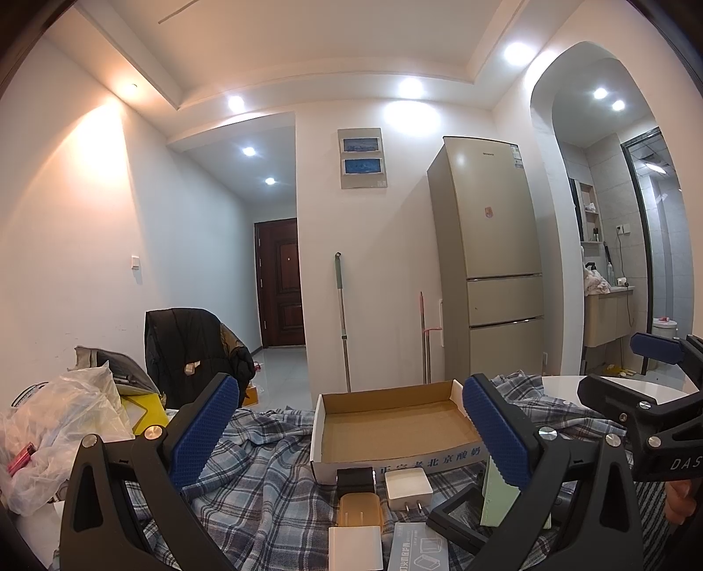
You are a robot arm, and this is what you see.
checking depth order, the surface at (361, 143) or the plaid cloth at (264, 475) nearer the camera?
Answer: plaid cloth at (264, 475)
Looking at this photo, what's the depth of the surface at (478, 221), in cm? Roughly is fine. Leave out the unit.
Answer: 127
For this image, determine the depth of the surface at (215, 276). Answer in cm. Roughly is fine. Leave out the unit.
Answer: 294
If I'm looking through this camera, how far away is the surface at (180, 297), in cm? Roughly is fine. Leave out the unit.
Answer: 217
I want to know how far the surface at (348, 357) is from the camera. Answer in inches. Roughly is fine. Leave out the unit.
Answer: 70
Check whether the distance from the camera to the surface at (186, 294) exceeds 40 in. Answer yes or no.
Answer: yes
